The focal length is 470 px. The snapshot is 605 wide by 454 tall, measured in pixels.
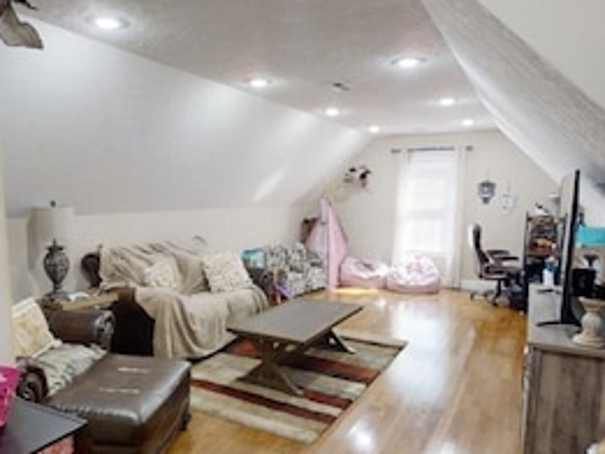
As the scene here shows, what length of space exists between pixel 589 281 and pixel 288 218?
4889 mm

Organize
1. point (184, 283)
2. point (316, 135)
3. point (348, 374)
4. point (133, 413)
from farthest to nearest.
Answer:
point (316, 135), point (184, 283), point (348, 374), point (133, 413)

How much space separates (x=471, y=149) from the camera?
6.81 metres

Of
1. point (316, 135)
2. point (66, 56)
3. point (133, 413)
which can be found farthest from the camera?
point (316, 135)

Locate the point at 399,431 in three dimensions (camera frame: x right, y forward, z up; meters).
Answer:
(0.55, 2.79, -1.23)

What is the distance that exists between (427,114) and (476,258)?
2247 mm

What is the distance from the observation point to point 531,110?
2331 mm

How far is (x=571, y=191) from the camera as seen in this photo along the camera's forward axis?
2648 millimetres

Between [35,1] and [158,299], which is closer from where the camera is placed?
[35,1]

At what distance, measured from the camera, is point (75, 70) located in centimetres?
285

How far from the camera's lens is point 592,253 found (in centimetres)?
369

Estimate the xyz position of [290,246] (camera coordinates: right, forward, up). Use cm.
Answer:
(-24, 686, -32)

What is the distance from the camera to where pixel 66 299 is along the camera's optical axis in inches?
133

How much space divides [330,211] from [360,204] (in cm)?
60

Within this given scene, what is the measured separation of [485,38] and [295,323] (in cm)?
251

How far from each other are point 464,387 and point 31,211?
352cm

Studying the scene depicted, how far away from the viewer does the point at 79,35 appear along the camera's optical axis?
266 centimetres

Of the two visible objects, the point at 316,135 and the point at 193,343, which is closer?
the point at 193,343

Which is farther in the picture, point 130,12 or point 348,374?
point 348,374

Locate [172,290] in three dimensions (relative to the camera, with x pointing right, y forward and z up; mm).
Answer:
(-1205, 4142, -590)

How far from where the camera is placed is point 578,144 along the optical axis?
2.21 meters

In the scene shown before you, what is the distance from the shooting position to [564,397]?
83.2 inches

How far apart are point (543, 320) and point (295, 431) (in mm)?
1491
